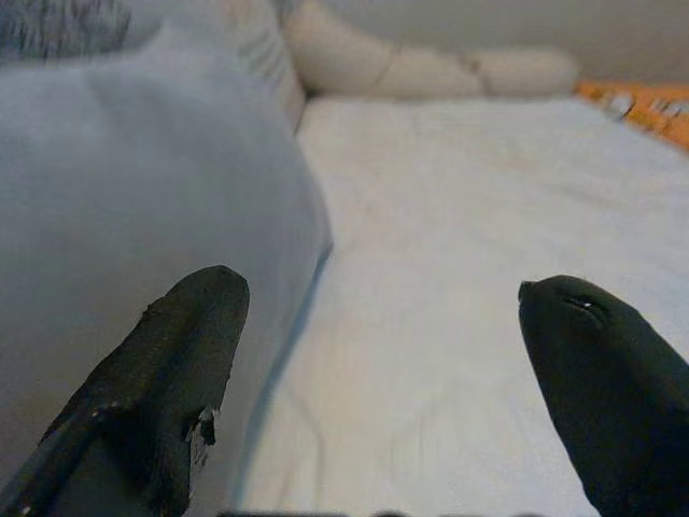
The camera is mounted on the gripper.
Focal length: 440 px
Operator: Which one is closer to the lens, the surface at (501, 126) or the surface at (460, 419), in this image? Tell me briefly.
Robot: the surface at (460, 419)
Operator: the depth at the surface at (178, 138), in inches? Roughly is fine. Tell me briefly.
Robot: Its depth is about 9 inches.
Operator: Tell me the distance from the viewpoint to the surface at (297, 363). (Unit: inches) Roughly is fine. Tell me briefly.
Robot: Close to 14 inches.
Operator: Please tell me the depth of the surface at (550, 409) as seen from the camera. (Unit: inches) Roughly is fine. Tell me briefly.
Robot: That's 3 inches.
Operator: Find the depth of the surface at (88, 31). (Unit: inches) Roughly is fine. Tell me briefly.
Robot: Close to 11 inches.
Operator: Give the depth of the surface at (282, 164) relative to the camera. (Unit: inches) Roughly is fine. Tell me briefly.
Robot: Somewhere near 13 inches.
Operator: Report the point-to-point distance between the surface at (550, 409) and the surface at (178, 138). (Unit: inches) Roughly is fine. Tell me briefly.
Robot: My estimate is 8 inches.
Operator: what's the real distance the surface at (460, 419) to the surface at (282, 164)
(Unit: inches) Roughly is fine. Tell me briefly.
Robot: 9 inches
